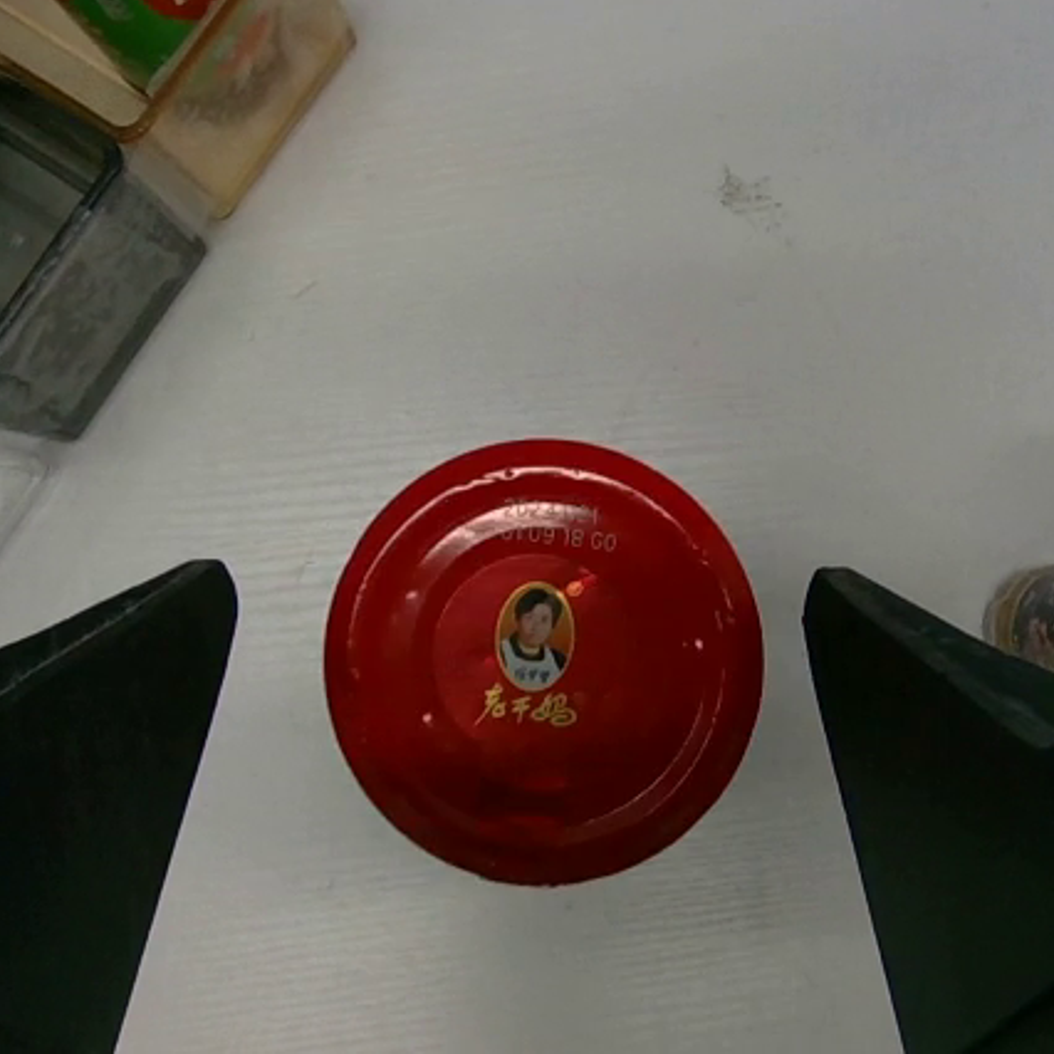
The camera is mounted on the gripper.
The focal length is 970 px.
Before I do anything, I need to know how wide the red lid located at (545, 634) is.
6 centimeters
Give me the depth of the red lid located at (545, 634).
14 centimeters
